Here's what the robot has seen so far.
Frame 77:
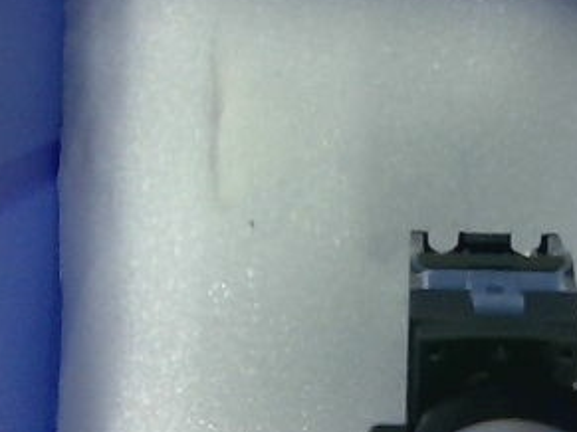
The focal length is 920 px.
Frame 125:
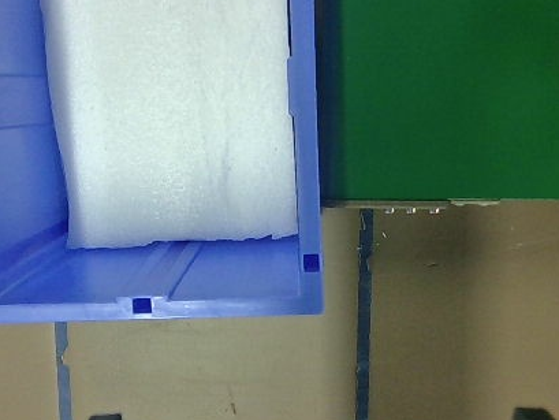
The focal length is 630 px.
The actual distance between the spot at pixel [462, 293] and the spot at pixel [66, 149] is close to 31 cm.
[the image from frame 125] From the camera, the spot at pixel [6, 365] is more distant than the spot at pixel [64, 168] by 7 cm.
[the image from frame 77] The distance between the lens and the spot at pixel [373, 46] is 22 cm.
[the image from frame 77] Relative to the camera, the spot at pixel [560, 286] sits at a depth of 16 cm.
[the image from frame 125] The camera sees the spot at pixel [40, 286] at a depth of 38 cm.
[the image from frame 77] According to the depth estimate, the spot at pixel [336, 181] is 23 cm from the camera.
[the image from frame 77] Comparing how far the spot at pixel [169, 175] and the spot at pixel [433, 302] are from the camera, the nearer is the spot at pixel [433, 302].
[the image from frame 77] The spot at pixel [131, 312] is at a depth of 25 cm.
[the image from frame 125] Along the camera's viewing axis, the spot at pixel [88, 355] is 50 cm out.
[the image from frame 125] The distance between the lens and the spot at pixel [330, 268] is 49 cm.
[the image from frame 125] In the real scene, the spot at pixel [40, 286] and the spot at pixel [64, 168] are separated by 10 cm, point to point.
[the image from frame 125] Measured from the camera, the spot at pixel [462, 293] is 49 cm away.
